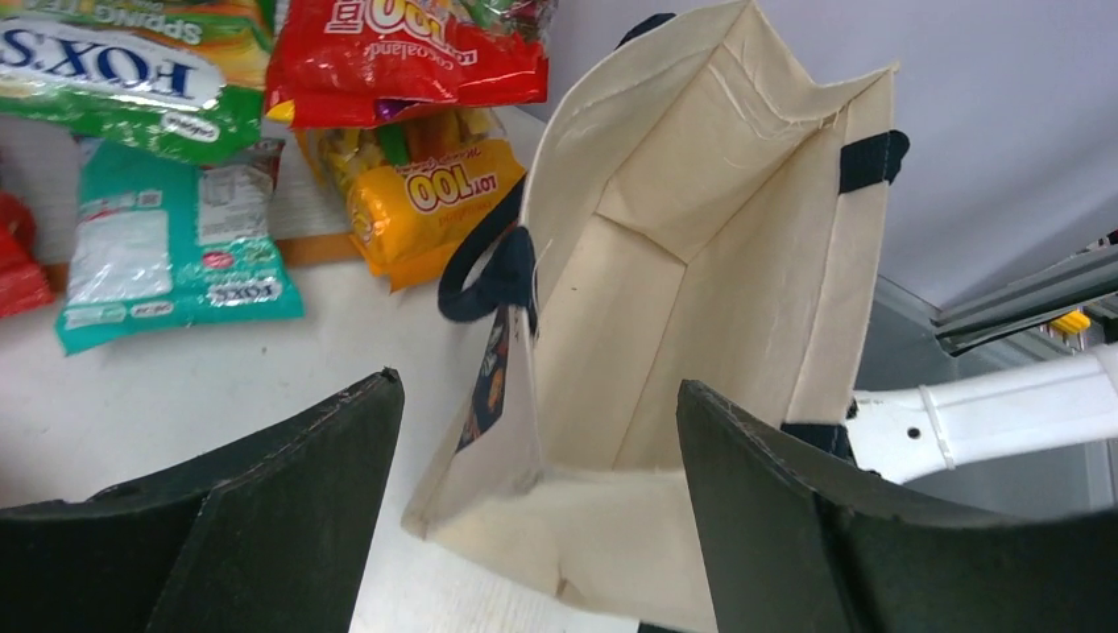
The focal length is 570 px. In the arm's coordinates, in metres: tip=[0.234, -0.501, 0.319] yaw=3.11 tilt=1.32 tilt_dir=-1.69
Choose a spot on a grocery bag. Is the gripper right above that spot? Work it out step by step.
Grocery bag: pixel (716, 168)
Going straight down, the gripper lands at: (411, 507)
Error right in the image ≈ 0.171 m
Error up in the image ≈ 0.223 m
Image right, in the arm's axes = (cos(yaw), sin(yaw)) = (cos(3.11), sin(3.11)) = (-1.000, 0.032)
Image up, in the arm's axes = (-sin(yaw), cos(yaw)) = (-0.032, -1.000)
Move = error right * image right + error up * image up = 0.171 * (-1.000, 0.032) + 0.223 * (-0.032, -1.000) = (-0.178, -0.218) m
Target = tip + move = (0.234, -0.501) + (-0.178, -0.218) = (0.056, -0.719) m
Length of the move = sqrt((-0.178)^2 + (-0.218)^2) = 0.281 m
Lined up (within 0.02 m)? 0.281 >= 0.02, so no
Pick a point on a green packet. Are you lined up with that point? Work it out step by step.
Green packet: pixel (137, 71)
Going straight down, the gripper lands at: (411, 507)
Error right in the image ≈ -0.169 m
Error up in the image ≈ 0.173 m
Image right, in the arm's axes = (cos(yaw), sin(yaw)) = (cos(3.11), sin(3.11)) = (-1.000, 0.032)
Image up, in the arm's axes = (-sin(yaw), cos(yaw)) = (-0.032, -1.000)
Move = error right * image right + error up * image up = -0.169 * (-1.000, 0.032) + 0.173 * (-0.032, -1.000) = (0.163, -0.178) m
Target = tip + move = (0.234, -0.501) + (0.163, -0.178) = (0.397, -0.679) m
Length of the move = sqrt(0.163^2 + (-0.178)^2) = 0.241 m
Lined up (within 0.02 m)? 0.241 >= 0.02, so no
